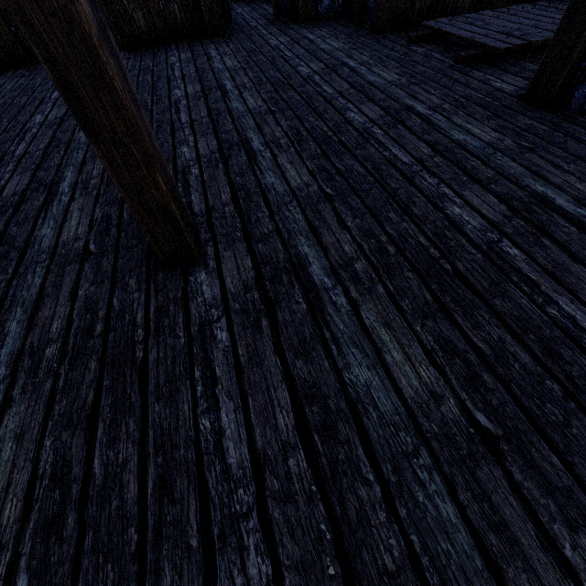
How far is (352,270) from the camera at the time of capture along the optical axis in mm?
1984

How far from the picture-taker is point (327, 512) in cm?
120

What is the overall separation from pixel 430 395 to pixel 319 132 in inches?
117

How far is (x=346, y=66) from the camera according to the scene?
4664 mm

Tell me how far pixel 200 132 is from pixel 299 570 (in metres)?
4.00

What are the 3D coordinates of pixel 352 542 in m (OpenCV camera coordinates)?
(0.23, 0.96, 1.13)

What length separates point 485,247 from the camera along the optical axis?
202cm

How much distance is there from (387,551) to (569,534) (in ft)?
2.24

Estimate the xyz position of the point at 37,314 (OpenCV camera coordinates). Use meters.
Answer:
(-1.70, 0.14, 1.95)

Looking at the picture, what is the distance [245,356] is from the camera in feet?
5.41

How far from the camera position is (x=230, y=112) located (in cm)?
387

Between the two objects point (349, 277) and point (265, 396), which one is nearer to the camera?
point (265, 396)

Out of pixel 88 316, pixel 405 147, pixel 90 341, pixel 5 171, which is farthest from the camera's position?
pixel 5 171

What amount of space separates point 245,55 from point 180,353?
19.9ft

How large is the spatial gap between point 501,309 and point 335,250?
1074 mm

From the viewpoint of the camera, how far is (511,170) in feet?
8.41

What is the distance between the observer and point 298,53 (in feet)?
17.3

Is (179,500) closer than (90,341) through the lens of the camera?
Yes

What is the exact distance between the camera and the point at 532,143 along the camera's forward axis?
2816mm

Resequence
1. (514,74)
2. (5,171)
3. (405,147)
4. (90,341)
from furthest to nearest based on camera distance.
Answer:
(514,74)
(5,171)
(405,147)
(90,341)

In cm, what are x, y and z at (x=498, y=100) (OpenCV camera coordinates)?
(244, -229, 348)

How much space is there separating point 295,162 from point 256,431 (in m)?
2.49
